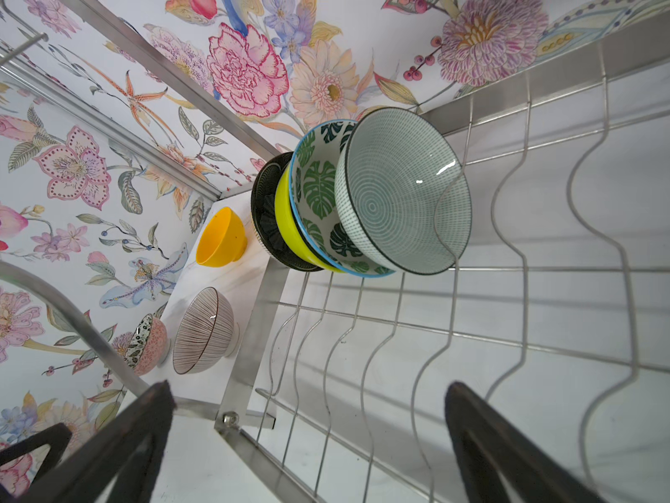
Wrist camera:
(1) Say which is more distant from the camera: point column 416, row 347 or point column 181, row 35. Use a full sentence.
Solution: Checking point column 416, row 347 against point column 181, row 35, the farther from the camera turns out to be point column 181, row 35.
(2) distance point column 121, row 365 and point column 181, row 35
Use a full sentence.
Solution: Point column 181, row 35 lies at a distance from point column 121, row 365 of about 41.1cm.
(3) What's the depth of point column 166, row 263 in this frame? Tell me briefly.
Solution: The depth of point column 166, row 263 is 73.7cm.
(4) How far does the camera sit from point column 161, row 435? Tell me briefly.
Solution: Measured from the camera, point column 161, row 435 is 8.6cm away.
